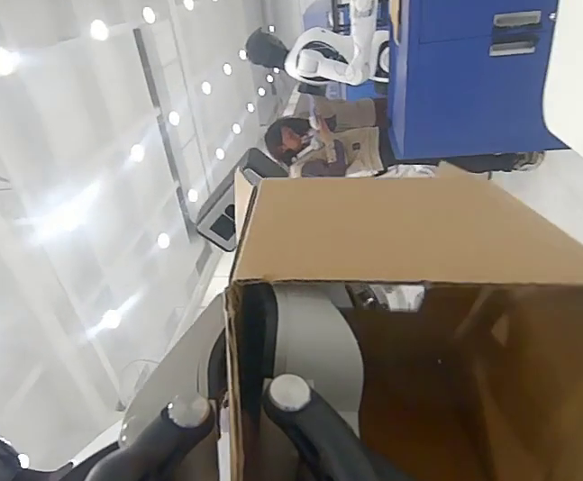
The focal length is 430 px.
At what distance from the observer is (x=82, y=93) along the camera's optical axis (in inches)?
175.86

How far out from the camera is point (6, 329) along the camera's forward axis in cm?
354.8

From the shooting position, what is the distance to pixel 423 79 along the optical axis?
1.26 m

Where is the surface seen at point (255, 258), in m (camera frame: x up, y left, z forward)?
(-0.004, 0.007, 0.098)

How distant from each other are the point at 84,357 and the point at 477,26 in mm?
4324

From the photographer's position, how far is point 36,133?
3938 mm

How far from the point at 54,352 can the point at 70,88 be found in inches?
106.38

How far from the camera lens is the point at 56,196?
406.6cm

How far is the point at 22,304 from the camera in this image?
368.9 cm

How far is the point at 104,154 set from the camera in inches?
183.58

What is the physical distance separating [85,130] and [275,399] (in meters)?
5.01

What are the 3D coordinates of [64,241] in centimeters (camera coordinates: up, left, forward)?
(-0.1, 220.1, 408.0)

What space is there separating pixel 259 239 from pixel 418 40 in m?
1.27

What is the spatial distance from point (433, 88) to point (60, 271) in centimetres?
385.5

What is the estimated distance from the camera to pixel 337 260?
3.85 inches

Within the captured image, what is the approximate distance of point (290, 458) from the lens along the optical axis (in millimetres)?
81

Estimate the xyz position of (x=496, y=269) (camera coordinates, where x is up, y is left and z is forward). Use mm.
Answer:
(-6, -42, 94)
